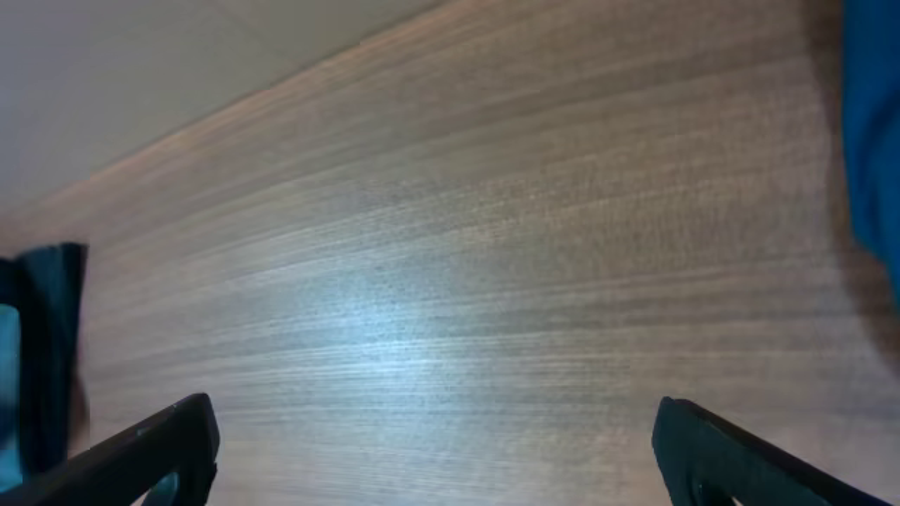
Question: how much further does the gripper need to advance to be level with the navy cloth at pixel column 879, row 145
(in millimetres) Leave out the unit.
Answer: 115

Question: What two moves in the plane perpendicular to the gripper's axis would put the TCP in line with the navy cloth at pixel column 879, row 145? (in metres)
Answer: right 0.176, then up 0.034

